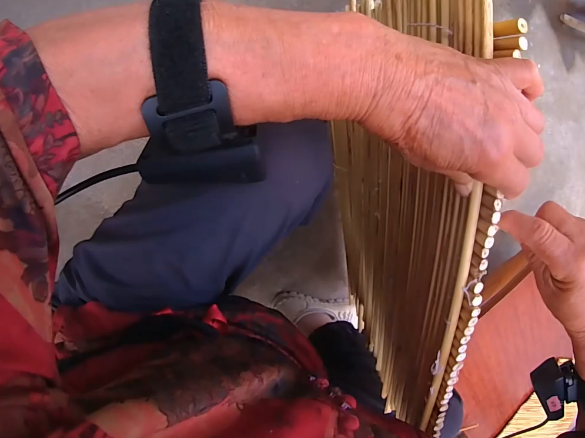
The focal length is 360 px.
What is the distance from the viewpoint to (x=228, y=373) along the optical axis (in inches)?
6.96

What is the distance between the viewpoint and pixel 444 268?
0.263 m

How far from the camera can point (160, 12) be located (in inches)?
4.66

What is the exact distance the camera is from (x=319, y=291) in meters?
0.803

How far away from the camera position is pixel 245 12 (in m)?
0.135

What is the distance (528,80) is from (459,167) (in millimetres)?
75

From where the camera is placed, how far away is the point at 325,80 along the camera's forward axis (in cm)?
14.8

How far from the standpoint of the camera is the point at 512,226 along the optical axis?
8.80 inches

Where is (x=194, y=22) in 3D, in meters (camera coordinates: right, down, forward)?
(-0.040, -0.075, 0.123)

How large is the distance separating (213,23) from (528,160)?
186 millimetres

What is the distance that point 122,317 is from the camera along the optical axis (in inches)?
11.50

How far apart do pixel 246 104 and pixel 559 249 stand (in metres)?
0.220

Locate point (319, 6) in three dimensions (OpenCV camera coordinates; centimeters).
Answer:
(4.6, -39.0, 58.4)

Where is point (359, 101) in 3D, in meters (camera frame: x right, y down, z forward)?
(0.030, -0.053, 0.156)

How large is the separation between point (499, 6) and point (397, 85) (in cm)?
76.5

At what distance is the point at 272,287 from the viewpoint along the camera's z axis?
0.772m
